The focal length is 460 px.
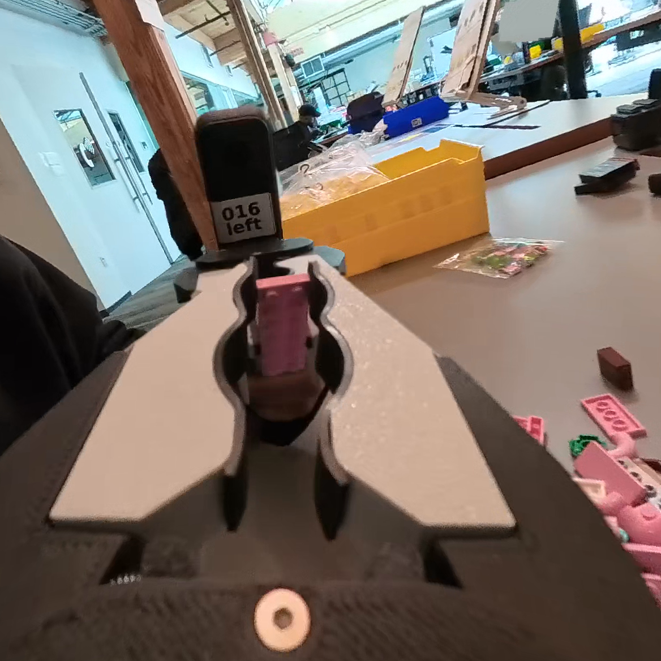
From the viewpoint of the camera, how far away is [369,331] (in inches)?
4.04

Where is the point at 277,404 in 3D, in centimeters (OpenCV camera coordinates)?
(-3.2, 4.2, 26.3)

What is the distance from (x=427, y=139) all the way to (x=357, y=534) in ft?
4.953

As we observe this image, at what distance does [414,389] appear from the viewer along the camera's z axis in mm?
88

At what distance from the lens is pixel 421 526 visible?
6.6cm

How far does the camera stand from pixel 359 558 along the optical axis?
0.229 m

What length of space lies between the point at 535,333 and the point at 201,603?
341 mm

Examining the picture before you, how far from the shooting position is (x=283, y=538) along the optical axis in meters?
0.254

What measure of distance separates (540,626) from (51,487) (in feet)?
0.220

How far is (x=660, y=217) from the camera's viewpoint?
456 millimetres

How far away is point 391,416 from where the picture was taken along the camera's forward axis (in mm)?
82

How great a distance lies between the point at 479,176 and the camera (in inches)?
21.10

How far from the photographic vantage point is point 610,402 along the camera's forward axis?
26.7 centimetres

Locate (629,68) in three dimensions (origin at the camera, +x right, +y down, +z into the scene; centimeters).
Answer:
(321.8, -288.4, 519.4)

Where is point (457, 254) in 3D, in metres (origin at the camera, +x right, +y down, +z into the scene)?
(0.143, -0.090, 0.541)
